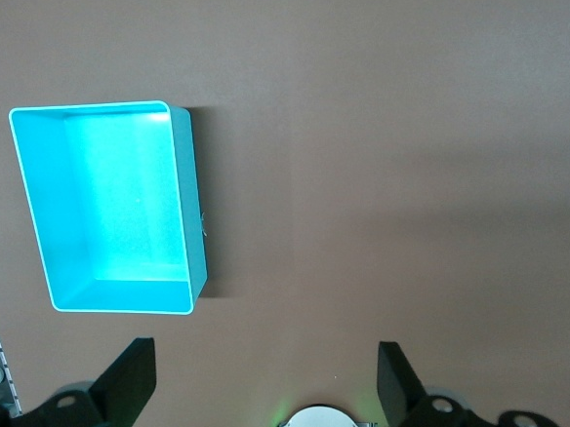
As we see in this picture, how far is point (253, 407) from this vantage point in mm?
742

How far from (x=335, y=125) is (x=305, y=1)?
0.182 m

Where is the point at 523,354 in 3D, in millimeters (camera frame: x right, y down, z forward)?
(419, 248, 647)

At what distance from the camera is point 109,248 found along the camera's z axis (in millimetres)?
690

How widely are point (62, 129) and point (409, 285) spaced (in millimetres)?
644

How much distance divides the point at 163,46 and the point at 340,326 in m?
0.550

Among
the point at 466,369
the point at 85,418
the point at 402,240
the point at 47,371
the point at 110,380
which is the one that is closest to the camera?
the point at 85,418

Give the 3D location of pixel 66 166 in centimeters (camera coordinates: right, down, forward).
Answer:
(-37.3, -8.1, 64.9)

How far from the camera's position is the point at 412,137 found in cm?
57.9

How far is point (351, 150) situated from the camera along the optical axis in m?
0.595

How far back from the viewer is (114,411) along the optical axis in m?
0.117

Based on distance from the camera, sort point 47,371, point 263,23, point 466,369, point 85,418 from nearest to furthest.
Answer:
1. point 85,418
2. point 263,23
3. point 466,369
4. point 47,371

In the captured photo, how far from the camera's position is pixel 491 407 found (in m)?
0.681

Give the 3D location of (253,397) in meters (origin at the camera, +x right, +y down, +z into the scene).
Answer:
(-0.062, 0.362, 0.736)

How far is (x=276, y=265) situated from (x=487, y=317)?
37.4 centimetres

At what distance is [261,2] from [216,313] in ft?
1.715

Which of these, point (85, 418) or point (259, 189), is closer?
point (85, 418)

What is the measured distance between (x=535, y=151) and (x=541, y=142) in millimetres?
15

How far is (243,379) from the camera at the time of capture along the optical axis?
28.65 inches

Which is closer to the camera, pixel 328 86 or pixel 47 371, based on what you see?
pixel 328 86

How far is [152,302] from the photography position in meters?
0.622

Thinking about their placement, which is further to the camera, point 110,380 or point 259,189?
point 259,189

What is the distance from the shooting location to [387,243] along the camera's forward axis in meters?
0.626
